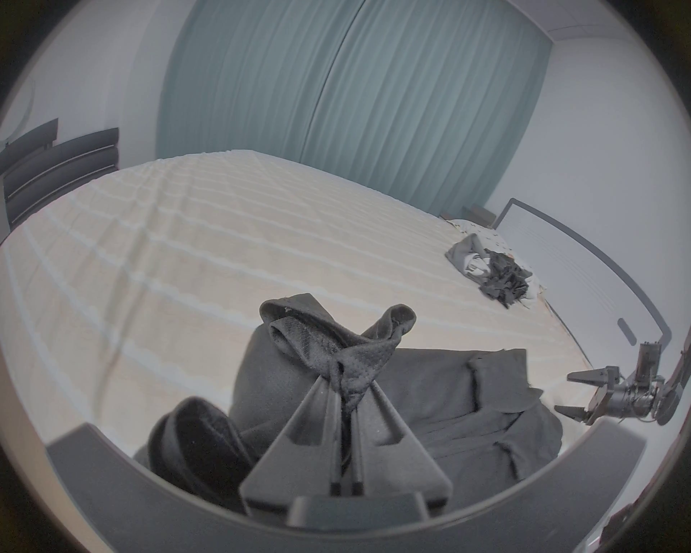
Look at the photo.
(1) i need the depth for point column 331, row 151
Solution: 1.31 metres.
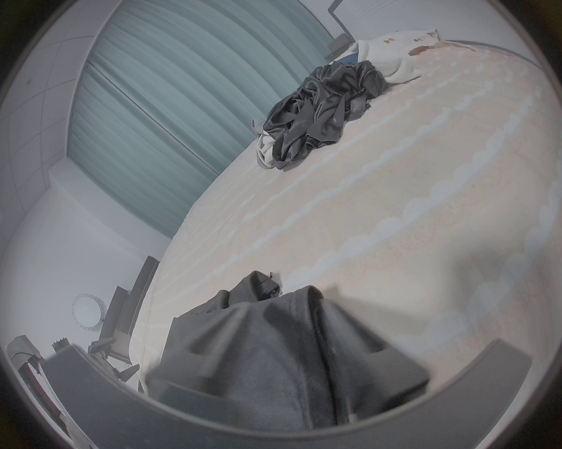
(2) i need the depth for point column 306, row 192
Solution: 0.20 metres.
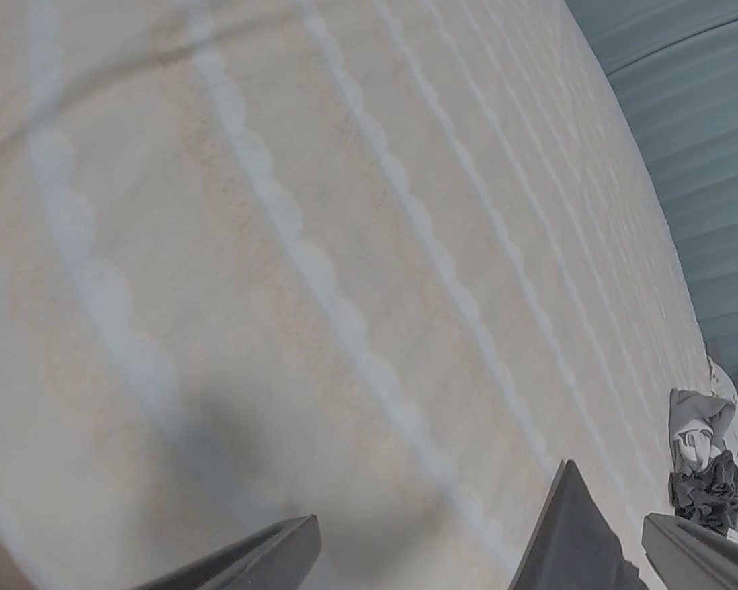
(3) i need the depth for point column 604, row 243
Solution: 0.39 metres.
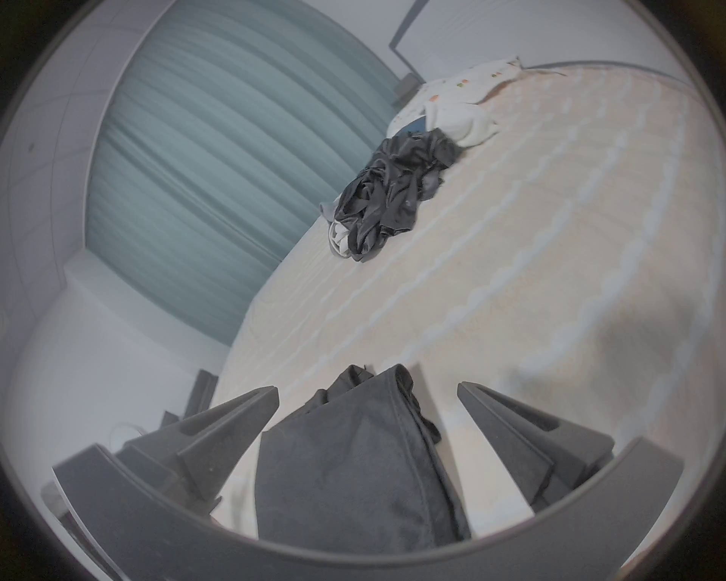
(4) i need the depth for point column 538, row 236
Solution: 0.17 metres.
